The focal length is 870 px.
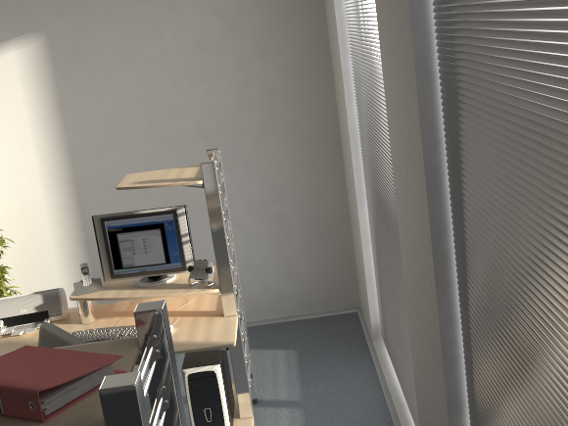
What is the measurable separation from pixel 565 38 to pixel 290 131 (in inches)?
192

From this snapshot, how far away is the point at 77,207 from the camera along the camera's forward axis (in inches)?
252

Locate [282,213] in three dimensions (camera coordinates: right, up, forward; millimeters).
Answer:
(-9, -1, 6438)

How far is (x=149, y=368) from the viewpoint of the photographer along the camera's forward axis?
6.85 feet

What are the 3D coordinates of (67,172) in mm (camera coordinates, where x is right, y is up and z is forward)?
(-1553, 287, 6337)

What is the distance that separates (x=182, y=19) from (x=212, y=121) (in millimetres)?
741

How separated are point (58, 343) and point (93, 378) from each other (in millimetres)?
1846

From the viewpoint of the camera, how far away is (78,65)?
618 centimetres

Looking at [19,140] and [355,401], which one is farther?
[19,140]

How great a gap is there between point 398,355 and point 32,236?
9.80 ft

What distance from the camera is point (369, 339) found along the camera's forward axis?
19.5ft

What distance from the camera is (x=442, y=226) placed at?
2769 mm

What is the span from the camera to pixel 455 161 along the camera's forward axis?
2554 millimetres

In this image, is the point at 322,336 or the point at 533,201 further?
the point at 322,336

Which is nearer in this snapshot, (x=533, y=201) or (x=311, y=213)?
(x=533, y=201)

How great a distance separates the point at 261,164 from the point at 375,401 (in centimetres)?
208

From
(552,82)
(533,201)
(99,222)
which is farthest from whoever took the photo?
(99,222)

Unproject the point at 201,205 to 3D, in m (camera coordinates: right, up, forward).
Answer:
(-0.60, 0.06, 6.41)

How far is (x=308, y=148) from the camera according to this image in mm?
6335

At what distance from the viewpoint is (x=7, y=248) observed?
6451 mm

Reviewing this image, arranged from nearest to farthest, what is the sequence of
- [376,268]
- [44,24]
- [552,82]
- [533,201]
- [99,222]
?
[552,82] < [533,201] < [99,222] < [376,268] < [44,24]

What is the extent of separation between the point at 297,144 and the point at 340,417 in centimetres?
220

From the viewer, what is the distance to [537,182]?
1.75 meters
